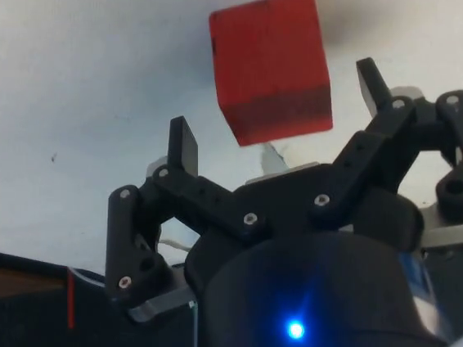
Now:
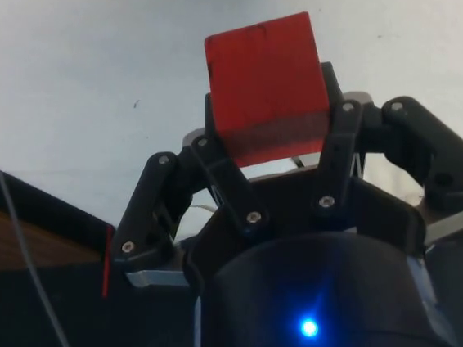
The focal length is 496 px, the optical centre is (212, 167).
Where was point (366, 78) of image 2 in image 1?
[347, 109]
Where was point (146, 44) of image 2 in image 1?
[46, 94]
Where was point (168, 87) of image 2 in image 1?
[91, 138]
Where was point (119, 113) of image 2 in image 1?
[35, 168]
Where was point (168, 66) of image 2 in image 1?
[83, 116]
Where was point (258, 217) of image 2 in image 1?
moved
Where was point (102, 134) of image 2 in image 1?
[20, 190]
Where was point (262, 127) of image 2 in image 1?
moved
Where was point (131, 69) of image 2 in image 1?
[34, 123]
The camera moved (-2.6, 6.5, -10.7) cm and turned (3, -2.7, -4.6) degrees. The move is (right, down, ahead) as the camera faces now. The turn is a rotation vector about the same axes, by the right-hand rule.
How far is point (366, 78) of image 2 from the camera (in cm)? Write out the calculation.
Same point in image 1: (347, 109)
Lens distortion: small
Corrected for the turn = (347, 109) rotated by (-3, 2.7, 4.6) degrees = (375, 147)
Disparity in y = 147 - 78 = 69 px
Pixels from centre = 147 - 167 = -20 px
Depth = (focal length · move down - pixels from centre · move ahead) / disparity = (496 · 6.5 - (-20) · (-10.7)) / 69 = (3224 - 214) / 69 = 3010 / 69 = 43.6 cm
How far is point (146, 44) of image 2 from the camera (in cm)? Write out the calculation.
Same point in image 1: (46, 94)
Lens distortion: small
Corrected for the turn = (46, 94) rotated by (-3, 2.7, 4.6) degrees = (78, 109)
Disparity in x = 78 - 146 = -68 px
Pixels from centre = 78 - 212 = -134 px
Depth = (focal length · move right - pixels from centre · move ahead) / disparity = (496 · (-2.6) - (-134) · (-10.7)) / (-68) = (-1289.6 - 1433.8) / (-68) = -2723.4 / (-68) = 40.1 cm
